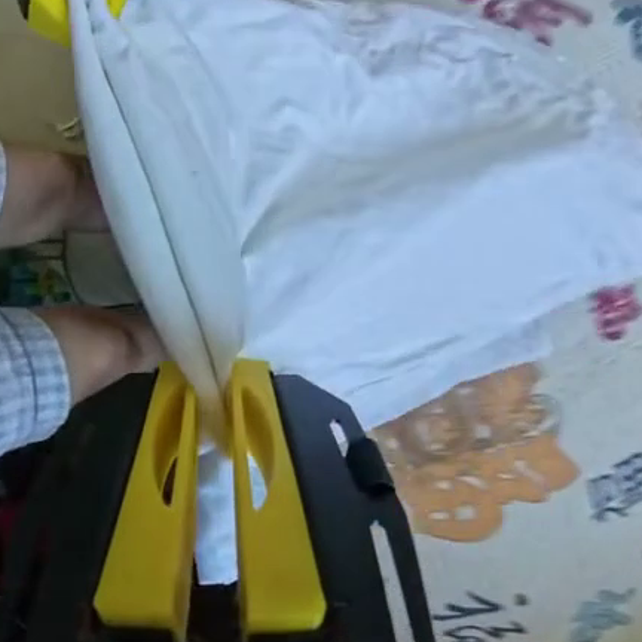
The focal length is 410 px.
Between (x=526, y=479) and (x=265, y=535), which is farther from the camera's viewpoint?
(x=526, y=479)

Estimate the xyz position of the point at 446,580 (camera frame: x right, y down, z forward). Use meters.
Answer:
(0.107, 0.192, 0.280)

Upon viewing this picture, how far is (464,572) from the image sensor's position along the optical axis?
27.7 cm

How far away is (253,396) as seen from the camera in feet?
0.33

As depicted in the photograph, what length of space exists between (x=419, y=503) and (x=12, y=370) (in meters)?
0.30

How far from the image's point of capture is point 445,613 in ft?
0.92

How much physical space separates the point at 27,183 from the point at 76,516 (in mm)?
331

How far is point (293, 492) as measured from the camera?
2.95 inches

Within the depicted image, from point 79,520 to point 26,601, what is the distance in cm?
1.8

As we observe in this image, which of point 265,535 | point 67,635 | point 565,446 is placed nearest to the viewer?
point 67,635

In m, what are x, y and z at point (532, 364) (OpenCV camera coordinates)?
(0.140, 0.025, 0.260)

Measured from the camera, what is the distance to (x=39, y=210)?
302 mm

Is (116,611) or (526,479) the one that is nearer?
(116,611)

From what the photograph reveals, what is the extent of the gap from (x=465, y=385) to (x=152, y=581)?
0.25 m

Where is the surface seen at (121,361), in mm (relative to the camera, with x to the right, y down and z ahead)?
(-177, 34, 340)

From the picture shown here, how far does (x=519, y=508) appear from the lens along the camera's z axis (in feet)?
0.87

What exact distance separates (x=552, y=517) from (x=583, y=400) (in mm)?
86

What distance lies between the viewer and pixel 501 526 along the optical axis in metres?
0.27

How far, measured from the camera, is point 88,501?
0.207 feet

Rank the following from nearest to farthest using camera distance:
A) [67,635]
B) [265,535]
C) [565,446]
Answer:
[67,635] → [265,535] → [565,446]

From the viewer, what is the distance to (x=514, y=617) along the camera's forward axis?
0.890 feet

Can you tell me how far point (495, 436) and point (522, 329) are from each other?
71mm

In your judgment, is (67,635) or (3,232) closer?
(67,635)
